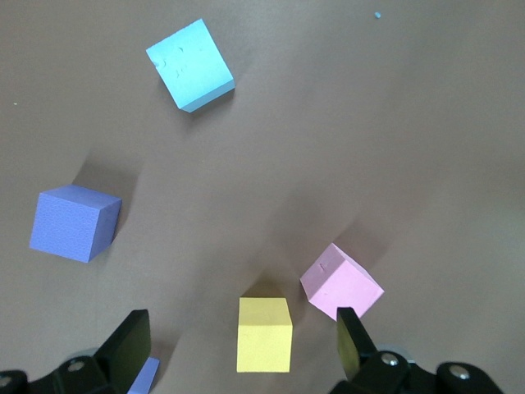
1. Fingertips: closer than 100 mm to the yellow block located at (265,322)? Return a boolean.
False
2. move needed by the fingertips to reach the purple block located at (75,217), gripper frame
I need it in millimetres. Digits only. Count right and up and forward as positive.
(-178, 23, 159)
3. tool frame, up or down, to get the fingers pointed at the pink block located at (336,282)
down
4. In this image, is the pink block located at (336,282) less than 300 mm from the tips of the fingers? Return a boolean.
True
